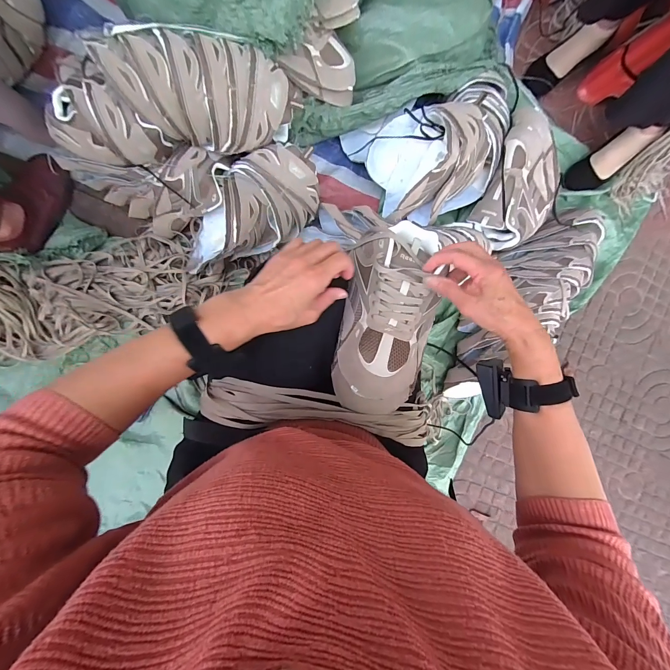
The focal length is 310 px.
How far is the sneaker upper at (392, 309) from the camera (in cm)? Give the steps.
Edge pixels: (394, 232), (367, 414)
True span ≈ 25.0 cm
Span in pixels = sqrt((394 - 367)^2 + (414 - 232)^2) = 184 px
Depth = focal length * true span / span in pixels = 310 * 25.0 / 184 = 42.1 cm
